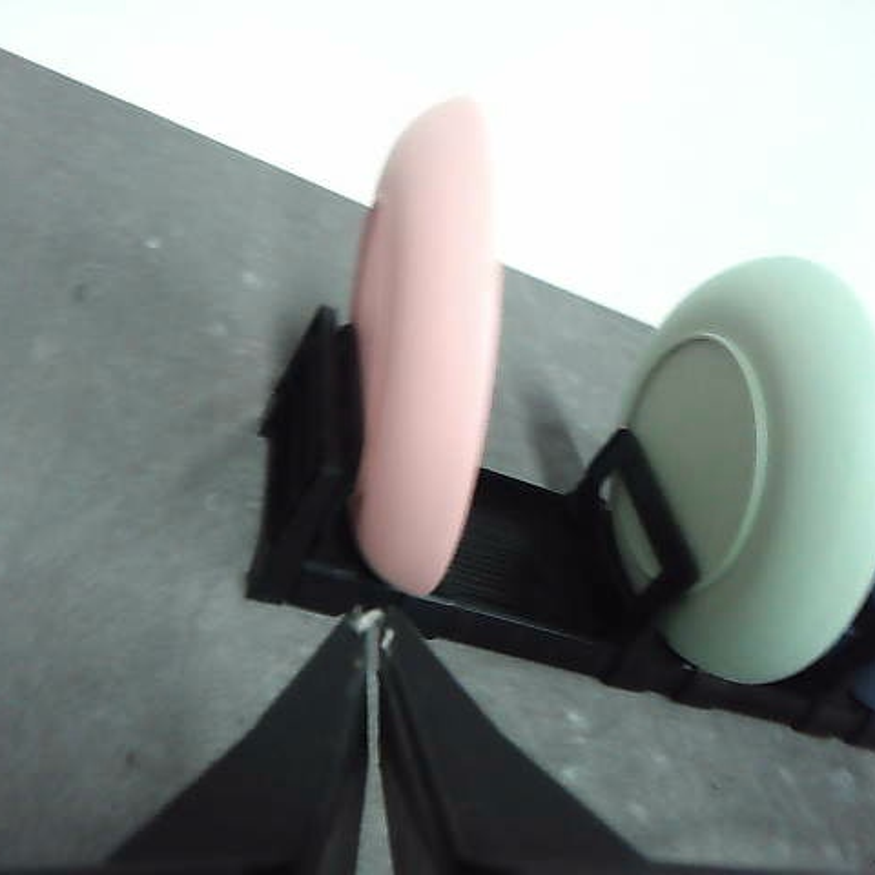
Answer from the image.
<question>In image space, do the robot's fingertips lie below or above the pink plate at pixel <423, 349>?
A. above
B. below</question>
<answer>B.</answer>
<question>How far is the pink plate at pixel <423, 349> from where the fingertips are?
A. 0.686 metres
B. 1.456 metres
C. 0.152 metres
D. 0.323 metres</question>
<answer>C.</answer>
